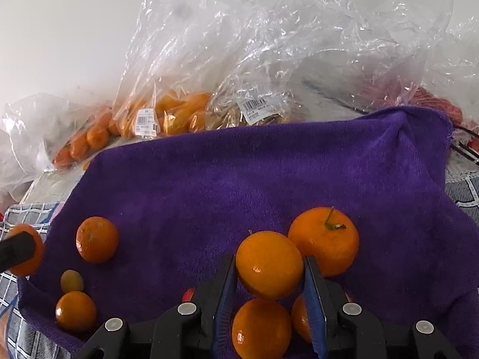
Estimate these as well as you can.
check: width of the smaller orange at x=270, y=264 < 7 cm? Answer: yes
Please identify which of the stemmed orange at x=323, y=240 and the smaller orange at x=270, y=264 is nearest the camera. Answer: I'd say the smaller orange.
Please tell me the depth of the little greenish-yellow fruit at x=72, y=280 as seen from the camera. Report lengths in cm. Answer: 14.5 cm from the camera.
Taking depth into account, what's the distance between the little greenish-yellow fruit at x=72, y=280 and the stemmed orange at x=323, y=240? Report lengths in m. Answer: It comes to 0.196 m.
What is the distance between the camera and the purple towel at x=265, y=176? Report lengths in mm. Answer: Estimated at 210 mm.
